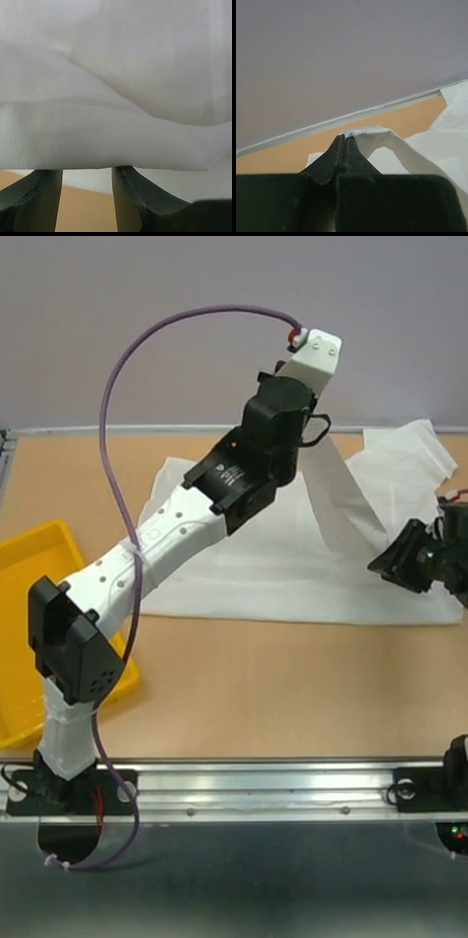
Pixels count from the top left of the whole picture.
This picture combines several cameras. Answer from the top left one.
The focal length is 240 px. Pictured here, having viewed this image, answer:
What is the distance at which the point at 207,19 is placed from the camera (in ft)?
0.524

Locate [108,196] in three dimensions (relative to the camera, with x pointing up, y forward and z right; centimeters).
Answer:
(-8.3, 24.4, -0.8)

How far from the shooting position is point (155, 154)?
0.144 metres

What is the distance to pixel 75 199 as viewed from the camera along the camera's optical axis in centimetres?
27.5

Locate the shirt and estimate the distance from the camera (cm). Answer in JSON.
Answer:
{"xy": [81, 144], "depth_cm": 12.5}

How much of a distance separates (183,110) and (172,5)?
0.238ft

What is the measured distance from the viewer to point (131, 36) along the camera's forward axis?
0.189 meters

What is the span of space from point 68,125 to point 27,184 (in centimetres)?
4.8

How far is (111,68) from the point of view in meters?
0.204

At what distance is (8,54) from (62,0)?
0.096 m

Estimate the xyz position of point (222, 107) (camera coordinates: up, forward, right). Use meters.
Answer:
(0.005, 0.164, 0.070)

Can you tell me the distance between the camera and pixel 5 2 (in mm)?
259

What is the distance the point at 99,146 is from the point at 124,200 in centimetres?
5.3

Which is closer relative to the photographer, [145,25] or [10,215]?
[10,215]

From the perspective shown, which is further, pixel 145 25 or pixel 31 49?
pixel 31 49

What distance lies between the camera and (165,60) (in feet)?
0.588

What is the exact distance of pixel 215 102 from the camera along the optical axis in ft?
0.545
